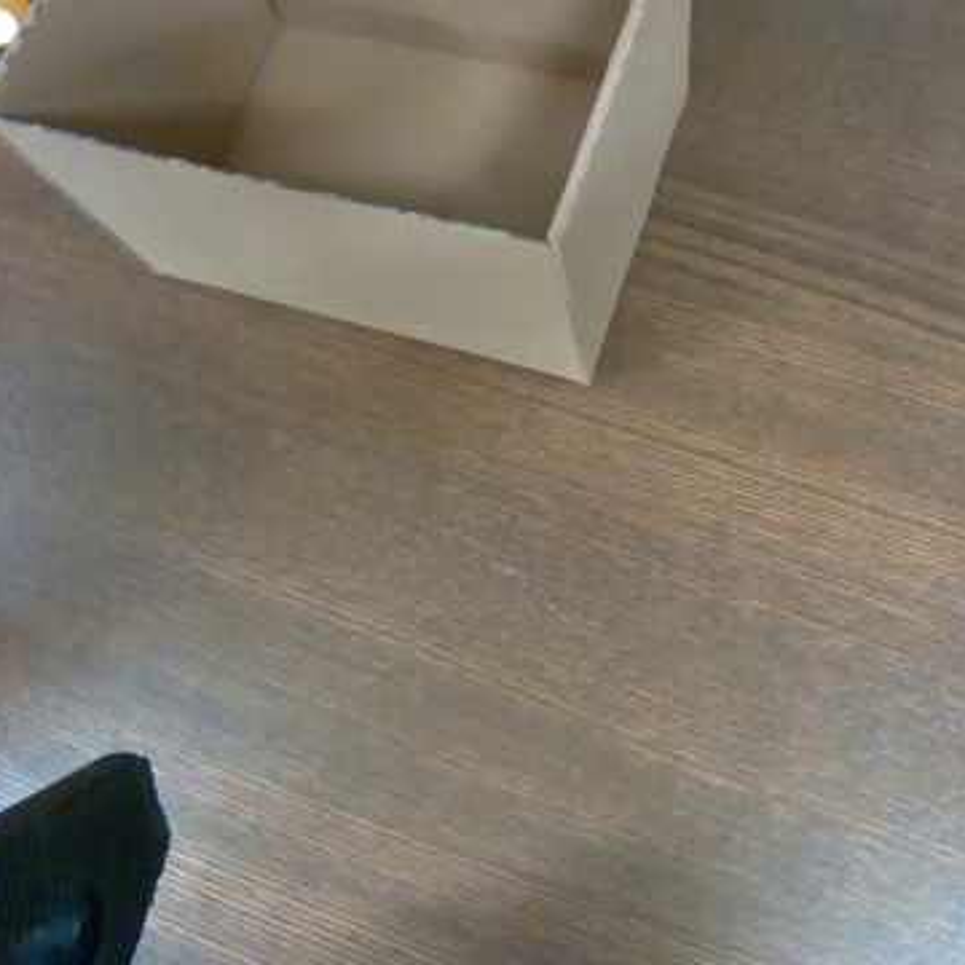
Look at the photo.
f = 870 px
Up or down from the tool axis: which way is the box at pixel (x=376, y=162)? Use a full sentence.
For pointing at the box at pixel (x=376, y=162), the required vertical shift in the gripper's own frame is up.
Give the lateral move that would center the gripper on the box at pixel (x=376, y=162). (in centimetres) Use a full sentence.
Centering the tool tip on the box at pixel (x=376, y=162) calls for a sideways translation of 9 cm left.
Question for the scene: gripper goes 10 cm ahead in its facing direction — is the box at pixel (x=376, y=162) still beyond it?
Yep
